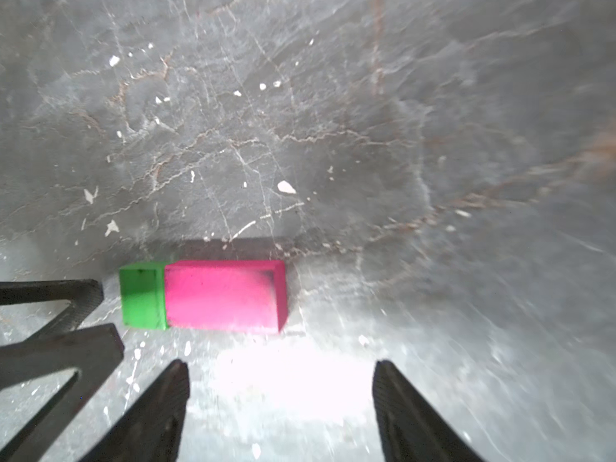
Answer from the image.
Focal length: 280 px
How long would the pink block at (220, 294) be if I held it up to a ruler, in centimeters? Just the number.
6.1
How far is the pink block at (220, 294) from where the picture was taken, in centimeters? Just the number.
13.1
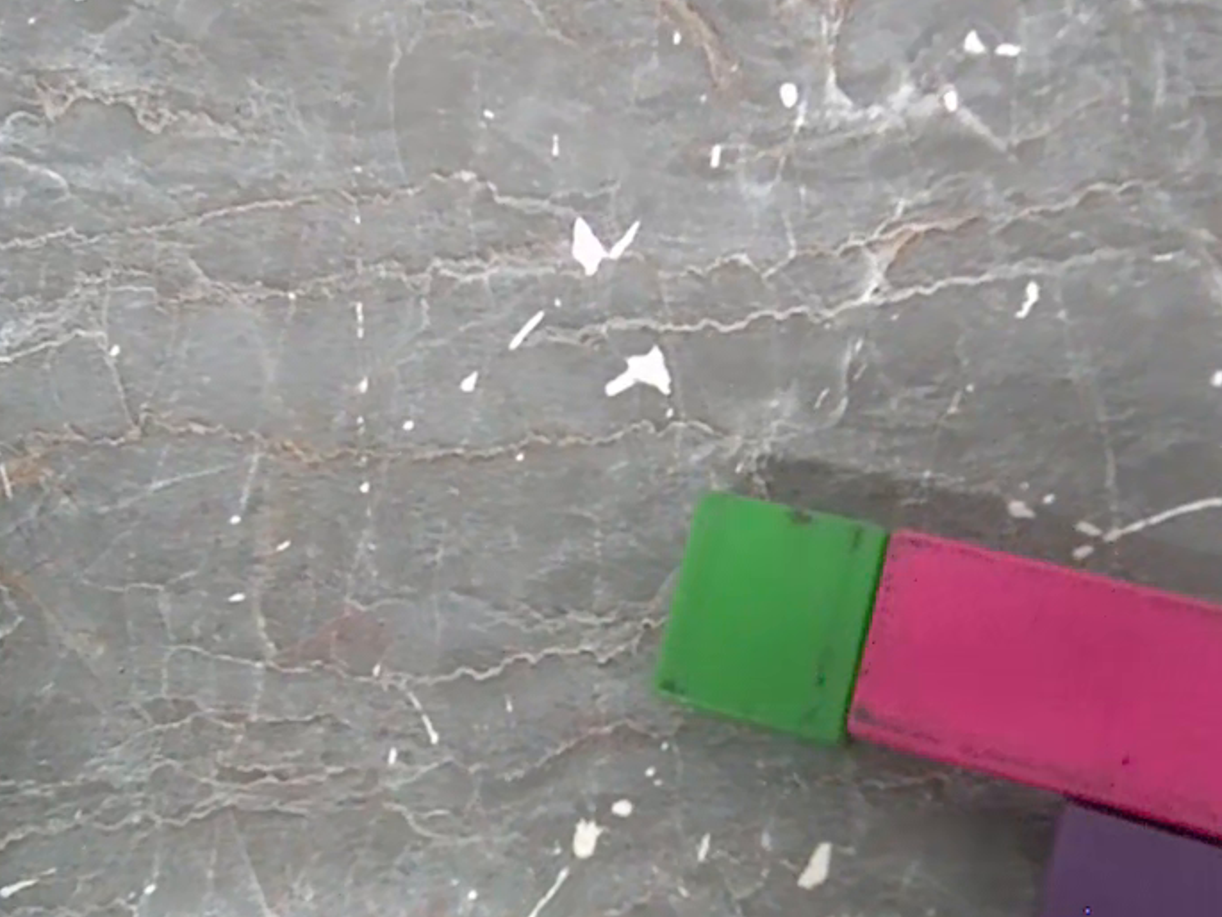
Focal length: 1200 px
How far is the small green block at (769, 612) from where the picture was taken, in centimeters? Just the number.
17.5
